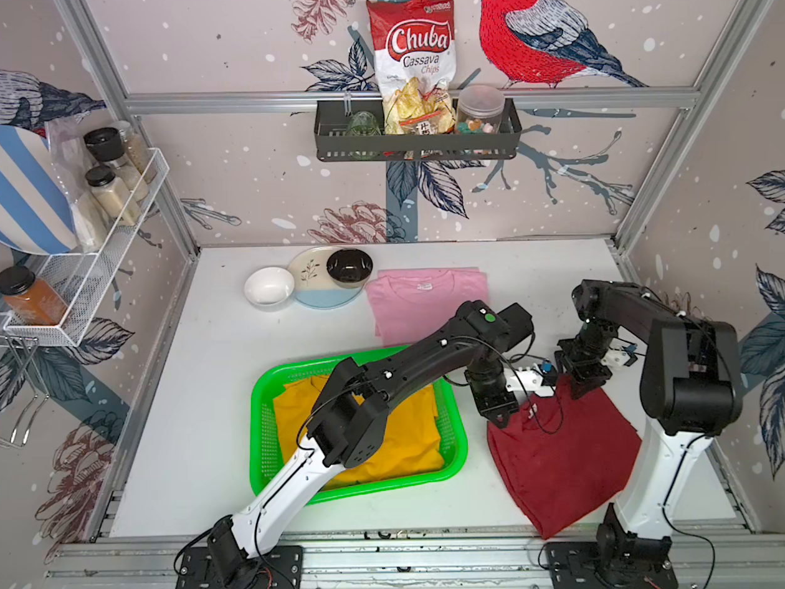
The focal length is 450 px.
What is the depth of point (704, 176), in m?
0.989
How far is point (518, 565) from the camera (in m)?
0.761
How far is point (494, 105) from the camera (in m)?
0.833
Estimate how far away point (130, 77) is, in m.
0.921
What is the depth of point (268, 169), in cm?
111.2
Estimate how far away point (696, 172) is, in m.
1.000
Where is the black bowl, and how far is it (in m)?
(349, 267), 1.146 m
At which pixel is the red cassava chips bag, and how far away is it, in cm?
(414, 55), 80.8 cm
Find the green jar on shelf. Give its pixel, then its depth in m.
(364, 121), 0.920 m
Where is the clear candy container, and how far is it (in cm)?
(481, 106), 83.2 cm
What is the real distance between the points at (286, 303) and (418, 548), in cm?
56.7
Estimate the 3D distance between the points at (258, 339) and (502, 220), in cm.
71.5
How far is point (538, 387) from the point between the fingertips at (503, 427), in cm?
11.5
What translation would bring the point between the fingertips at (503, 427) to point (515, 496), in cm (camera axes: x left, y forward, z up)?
-1.5, -2.3, -11.5
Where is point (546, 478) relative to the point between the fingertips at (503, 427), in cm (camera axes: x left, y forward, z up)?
-7.7, -0.5, -9.2
